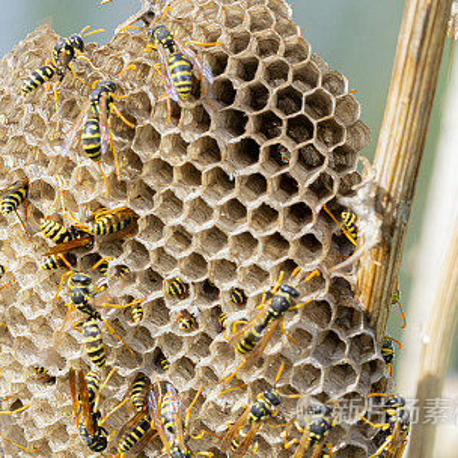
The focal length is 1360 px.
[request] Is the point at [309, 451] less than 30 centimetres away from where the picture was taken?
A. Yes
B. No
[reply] A
